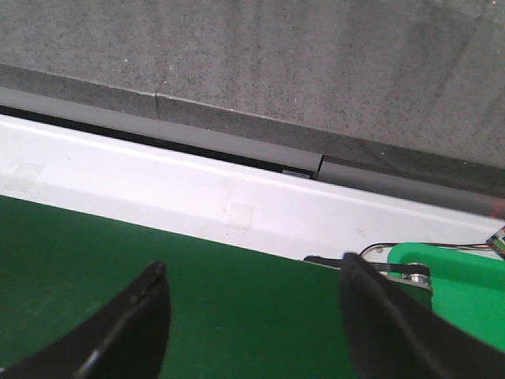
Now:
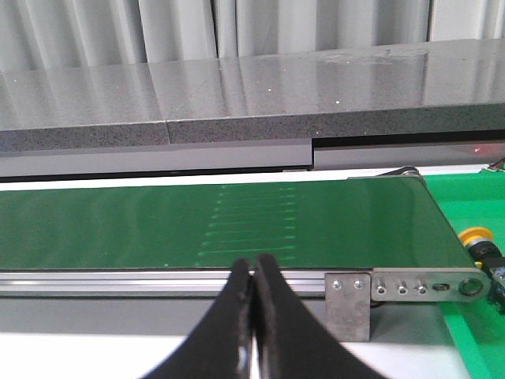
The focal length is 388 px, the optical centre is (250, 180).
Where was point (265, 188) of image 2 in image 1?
[256, 264]
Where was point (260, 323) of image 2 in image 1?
on the gripper
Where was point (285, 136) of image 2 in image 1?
[294, 145]
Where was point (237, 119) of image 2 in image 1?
[243, 115]
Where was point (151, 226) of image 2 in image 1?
hidden
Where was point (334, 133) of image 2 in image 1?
[352, 157]
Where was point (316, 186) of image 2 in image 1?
[313, 277]
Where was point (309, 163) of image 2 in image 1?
[315, 169]
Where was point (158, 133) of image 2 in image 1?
[144, 104]
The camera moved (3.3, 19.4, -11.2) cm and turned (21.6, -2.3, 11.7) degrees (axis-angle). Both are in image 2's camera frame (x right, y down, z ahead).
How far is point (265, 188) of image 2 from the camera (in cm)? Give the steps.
In image 1: (256, 264)
Lens distortion: small
Without the rotation = (256, 264) rotated by (-21.6, 2.3, -11.7) degrees = (311, 434)
Disparity in y = 434 - 188 = 246 px
Pixels from centre = 434 - 180 = 254 px
Depth = (focal length * move down - pixels from centre * move ahead) / disparity = (388 * 19.4 - 254 * (-11.2)) / 246 = (7527.2 - (-2844.8)) / 246 = 10372 / 246 = 42.2 cm
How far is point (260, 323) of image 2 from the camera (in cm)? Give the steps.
In image 1: it moves with the camera, so can't triangulate
Depth ≈ 8.9 cm
